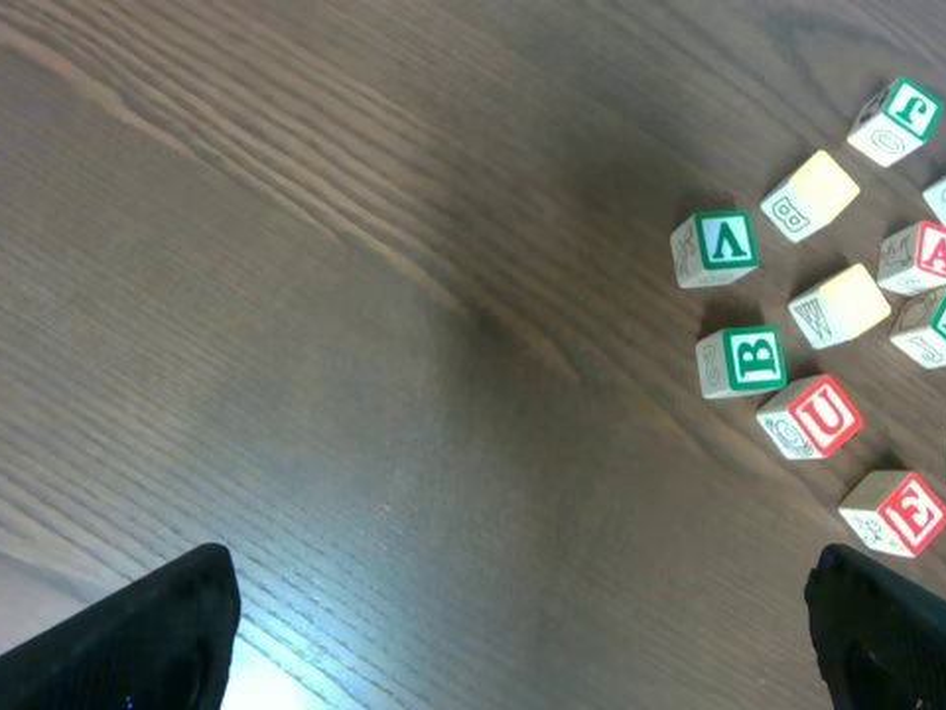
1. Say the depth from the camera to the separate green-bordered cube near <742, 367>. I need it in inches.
11.9 inches
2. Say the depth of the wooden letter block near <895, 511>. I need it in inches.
11.9 inches
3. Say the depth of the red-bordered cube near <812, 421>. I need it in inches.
12.0 inches
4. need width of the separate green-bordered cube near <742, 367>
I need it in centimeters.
4.0 centimeters
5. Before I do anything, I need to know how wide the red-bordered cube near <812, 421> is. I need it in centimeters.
4.0 centimeters
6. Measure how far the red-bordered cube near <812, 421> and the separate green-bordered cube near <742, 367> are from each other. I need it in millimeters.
43 millimeters
